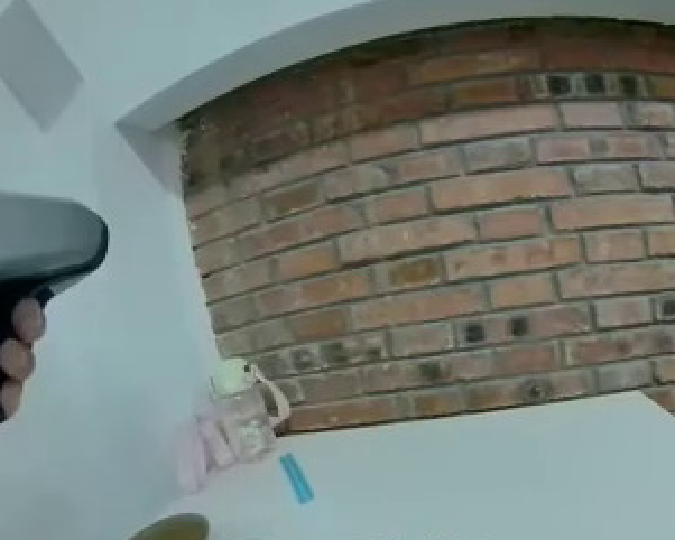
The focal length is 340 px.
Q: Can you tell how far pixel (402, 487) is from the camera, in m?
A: About 0.351 metres.
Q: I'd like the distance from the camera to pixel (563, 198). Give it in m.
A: Around 0.487 metres.
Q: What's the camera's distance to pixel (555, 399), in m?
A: Roughly 0.467 metres from the viewpoint.
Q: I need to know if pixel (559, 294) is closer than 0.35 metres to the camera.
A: No.
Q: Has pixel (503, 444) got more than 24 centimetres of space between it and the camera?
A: Yes.
